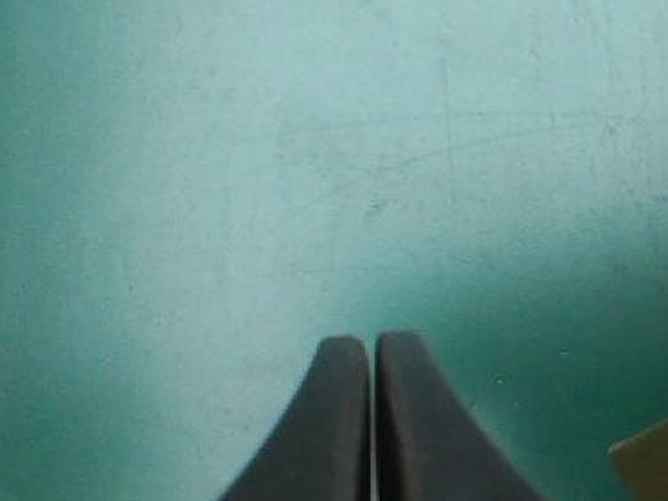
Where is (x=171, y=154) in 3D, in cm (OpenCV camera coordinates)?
(-5.7, -3.4, 31.0)

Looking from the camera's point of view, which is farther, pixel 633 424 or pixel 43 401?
pixel 633 424

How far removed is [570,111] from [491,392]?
121mm

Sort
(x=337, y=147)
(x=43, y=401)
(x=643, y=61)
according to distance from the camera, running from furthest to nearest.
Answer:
(x=643, y=61) → (x=337, y=147) → (x=43, y=401)

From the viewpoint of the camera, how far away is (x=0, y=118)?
29.5cm

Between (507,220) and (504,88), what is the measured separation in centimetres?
5.5

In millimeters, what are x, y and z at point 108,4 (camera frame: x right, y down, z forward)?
(-80, -87, 311)

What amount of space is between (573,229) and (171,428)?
0.173m

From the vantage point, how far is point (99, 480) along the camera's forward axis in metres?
0.290

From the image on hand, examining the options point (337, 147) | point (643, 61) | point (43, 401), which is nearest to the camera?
point (43, 401)

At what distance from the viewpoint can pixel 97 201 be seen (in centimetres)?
30.1

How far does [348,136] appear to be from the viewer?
33.1 centimetres

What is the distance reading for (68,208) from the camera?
11.71 inches

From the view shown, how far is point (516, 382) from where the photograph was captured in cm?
33.8

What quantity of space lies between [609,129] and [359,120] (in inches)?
4.40

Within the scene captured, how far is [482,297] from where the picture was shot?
339mm

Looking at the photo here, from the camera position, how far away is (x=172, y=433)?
11.73 inches

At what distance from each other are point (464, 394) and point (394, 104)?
112mm

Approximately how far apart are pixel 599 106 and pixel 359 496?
310 mm

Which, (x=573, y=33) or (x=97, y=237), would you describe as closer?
(x=97, y=237)

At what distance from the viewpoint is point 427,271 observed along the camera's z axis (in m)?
0.333

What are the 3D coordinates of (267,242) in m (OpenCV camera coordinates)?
(-0.023, -0.003, 0.316)
